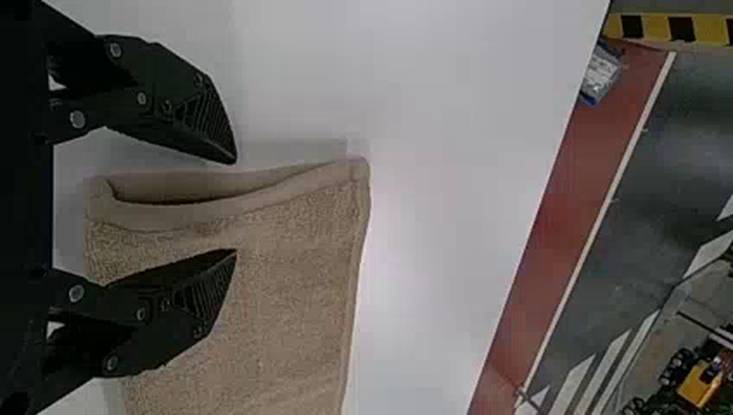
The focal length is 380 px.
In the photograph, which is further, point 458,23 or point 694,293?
point 694,293

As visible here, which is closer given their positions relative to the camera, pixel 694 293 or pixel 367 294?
pixel 367 294

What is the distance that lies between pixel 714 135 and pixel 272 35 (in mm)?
4656

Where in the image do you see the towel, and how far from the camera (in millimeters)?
(286,286), 276 millimeters

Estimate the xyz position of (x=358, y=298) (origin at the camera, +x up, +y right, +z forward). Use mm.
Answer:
(-81, -7, 328)

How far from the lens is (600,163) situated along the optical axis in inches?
94.58

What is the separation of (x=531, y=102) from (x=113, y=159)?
0.328m

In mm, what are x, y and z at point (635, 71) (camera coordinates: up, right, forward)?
(774, 1547, 2134)

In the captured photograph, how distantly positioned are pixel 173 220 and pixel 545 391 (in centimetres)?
435.3

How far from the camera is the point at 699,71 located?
2.644 meters

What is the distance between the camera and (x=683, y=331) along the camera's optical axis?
22.015ft

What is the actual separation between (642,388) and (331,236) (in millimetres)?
8889

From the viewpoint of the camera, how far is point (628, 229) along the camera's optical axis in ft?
10.379

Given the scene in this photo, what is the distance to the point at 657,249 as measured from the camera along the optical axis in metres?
3.957

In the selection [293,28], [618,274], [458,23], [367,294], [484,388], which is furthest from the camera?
[618,274]

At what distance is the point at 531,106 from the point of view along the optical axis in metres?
0.344

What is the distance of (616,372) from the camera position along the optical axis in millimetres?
5283

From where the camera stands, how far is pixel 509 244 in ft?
1.395
